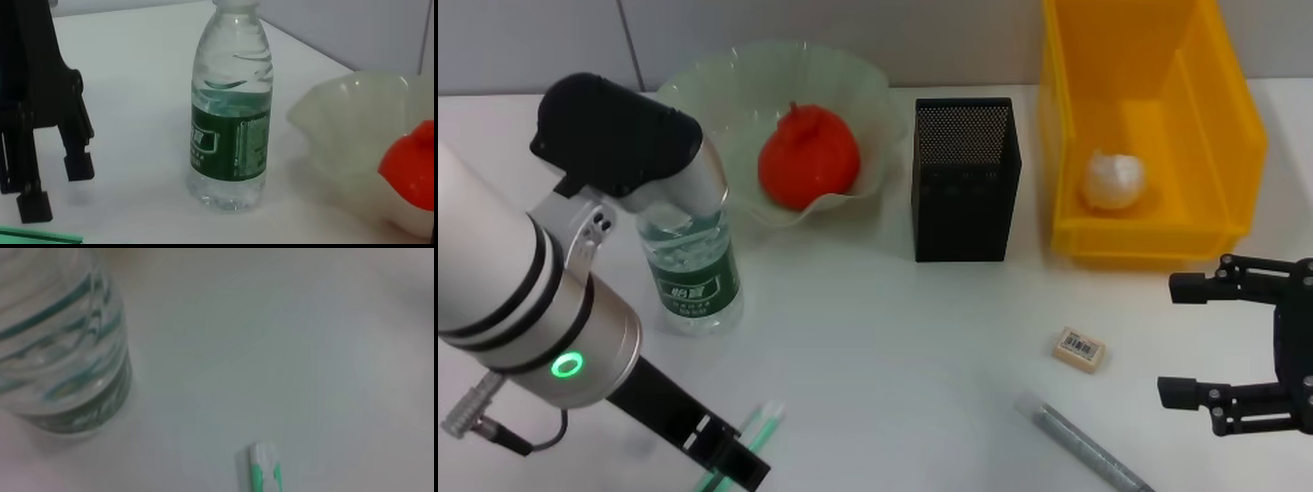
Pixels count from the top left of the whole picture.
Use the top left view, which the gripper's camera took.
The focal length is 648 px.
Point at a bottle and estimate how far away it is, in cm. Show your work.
Pixel: (233, 97)
Opposite edges: (191, 87), (272, 94)
Apparent size = √((272 - 191)² + (94 - 87)²) = 81 px
Actual size ≈ 5.9 cm
Depth = focal length × actual size / apparent size = 648 × 5.9 / 81 = 47.2 cm
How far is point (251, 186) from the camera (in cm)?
49.7
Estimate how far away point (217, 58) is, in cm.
46.8
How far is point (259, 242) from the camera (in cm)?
47.0
